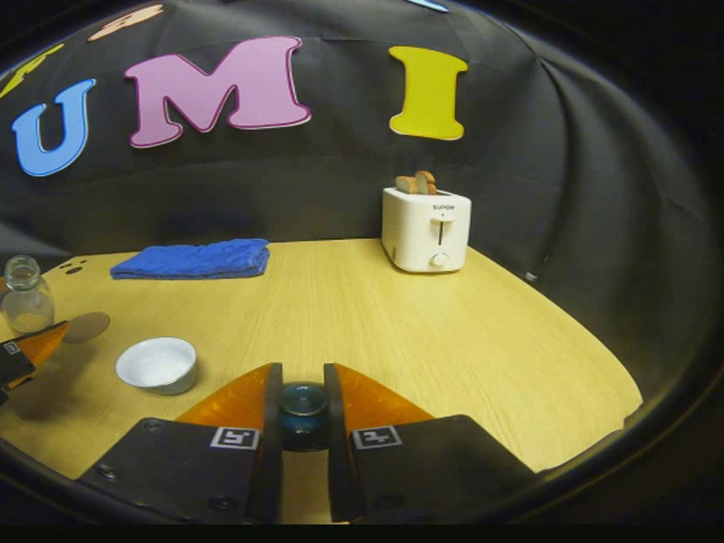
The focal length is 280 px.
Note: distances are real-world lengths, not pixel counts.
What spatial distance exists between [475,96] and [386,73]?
22.2cm

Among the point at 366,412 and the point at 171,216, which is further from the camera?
the point at 171,216

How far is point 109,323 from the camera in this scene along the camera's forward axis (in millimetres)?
278

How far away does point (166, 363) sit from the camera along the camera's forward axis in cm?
21.1

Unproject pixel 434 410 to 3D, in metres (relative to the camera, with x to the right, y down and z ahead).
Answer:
(0.071, 0.137, 0.214)

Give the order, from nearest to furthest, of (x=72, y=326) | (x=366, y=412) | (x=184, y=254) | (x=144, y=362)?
(x=366, y=412)
(x=144, y=362)
(x=72, y=326)
(x=184, y=254)

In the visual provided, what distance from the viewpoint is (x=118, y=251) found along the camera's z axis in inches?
20.16

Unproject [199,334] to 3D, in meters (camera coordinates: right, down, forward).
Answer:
(-0.200, 0.094, 0.297)

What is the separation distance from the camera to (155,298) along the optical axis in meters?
0.363

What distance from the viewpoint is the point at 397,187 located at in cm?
57.9

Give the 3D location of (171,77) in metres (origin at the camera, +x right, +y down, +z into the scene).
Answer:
(-0.350, -0.454, 0.321)

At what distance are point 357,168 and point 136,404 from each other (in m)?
0.590

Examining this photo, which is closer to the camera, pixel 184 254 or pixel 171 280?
pixel 171 280

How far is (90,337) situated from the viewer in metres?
0.238

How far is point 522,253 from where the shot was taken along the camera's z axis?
30.69 inches

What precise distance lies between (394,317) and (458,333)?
0.089 meters

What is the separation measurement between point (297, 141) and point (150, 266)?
16.54 inches

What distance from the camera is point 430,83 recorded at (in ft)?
1.506

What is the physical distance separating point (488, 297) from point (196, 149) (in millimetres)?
625

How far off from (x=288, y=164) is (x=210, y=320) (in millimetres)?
382

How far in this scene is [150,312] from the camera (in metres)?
0.326

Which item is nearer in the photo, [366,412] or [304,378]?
[366,412]

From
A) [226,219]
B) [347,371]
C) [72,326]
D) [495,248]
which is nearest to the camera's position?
[347,371]
